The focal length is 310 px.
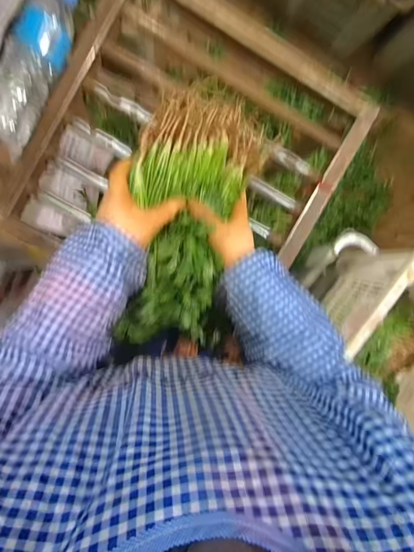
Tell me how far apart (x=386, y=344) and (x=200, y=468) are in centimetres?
91.2

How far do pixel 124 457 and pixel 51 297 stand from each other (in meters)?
0.197

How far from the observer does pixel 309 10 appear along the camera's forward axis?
1134mm

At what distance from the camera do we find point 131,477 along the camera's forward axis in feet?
0.588

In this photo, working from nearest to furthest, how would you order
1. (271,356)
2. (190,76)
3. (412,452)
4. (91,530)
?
(91,530) → (412,452) → (271,356) → (190,76)

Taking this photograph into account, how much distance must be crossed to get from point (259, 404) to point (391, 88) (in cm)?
157.3

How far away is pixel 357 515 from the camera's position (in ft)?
0.554

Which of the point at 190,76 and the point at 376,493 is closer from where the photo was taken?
the point at 376,493

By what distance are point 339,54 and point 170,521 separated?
1.604 m

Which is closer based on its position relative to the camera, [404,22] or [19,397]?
[19,397]

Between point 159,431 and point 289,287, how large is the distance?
0.240 metres

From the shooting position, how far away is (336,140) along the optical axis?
49.6cm

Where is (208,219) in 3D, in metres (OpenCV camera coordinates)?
(0.002, -0.073, 0.403)

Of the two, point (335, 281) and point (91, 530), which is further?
point (335, 281)

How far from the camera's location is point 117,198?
1.290ft

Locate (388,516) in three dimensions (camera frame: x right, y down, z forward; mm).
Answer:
(98, 130, 168)

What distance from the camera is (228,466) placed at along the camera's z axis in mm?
183

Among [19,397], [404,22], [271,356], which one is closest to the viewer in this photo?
[19,397]

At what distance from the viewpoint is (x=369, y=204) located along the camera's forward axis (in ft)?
4.442

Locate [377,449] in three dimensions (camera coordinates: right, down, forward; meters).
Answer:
(0.114, 0.116, 0.209)

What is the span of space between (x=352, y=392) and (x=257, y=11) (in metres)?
1.494

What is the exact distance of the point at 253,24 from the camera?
460 millimetres

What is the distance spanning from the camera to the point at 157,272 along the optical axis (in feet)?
1.340
